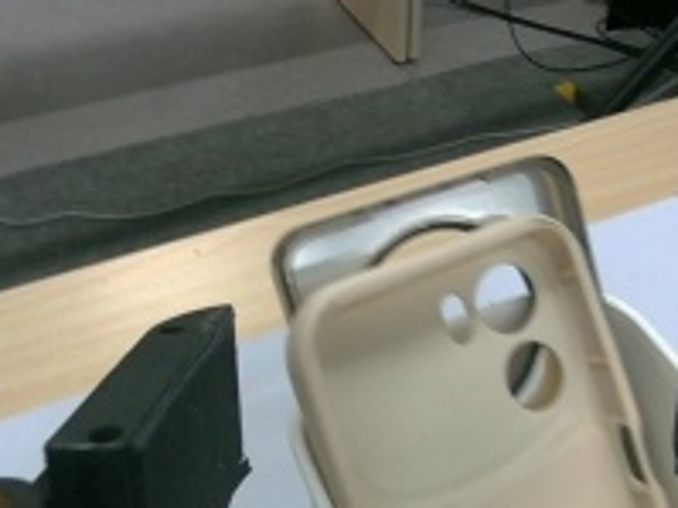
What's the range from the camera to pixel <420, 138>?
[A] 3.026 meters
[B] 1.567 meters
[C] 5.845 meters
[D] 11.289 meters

B

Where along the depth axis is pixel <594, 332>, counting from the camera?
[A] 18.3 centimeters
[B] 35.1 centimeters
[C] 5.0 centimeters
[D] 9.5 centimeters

A

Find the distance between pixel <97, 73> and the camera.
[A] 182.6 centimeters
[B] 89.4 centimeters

A

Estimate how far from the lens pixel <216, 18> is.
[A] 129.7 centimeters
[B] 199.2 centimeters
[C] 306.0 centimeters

B

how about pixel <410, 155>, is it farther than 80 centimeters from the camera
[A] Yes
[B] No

A

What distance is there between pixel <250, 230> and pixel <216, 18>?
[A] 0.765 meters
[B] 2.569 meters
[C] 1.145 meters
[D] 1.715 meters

D

